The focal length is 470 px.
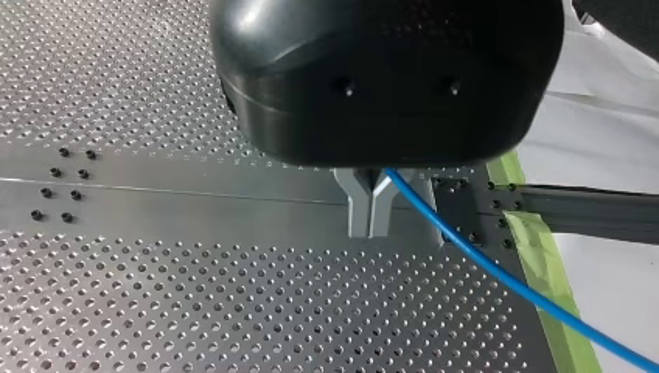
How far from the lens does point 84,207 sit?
0.515m

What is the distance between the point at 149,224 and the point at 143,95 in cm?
21.0

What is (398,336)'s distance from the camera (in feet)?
1.572

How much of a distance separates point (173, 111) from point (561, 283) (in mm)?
526

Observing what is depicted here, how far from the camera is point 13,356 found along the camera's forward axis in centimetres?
41.4

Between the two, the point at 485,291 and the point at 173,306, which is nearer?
the point at 173,306

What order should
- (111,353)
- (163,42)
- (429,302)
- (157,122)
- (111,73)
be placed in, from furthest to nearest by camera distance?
(163,42) > (111,73) > (157,122) > (429,302) > (111,353)

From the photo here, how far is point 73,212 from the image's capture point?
0.510m

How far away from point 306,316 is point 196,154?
24.9 centimetres

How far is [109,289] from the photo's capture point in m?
0.463

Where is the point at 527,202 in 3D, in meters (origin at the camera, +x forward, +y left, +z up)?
(0.618, -0.252, -0.002)

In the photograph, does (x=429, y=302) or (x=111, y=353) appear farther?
(x=429, y=302)

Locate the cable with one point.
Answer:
(498, 272)

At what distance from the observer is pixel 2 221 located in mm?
490

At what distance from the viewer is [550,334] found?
1.674 feet

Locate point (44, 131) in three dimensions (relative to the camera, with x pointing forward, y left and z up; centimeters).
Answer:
(57.0, 34.9, 8.4)

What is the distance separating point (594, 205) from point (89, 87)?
2.258 feet

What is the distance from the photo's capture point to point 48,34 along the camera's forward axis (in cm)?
67.5
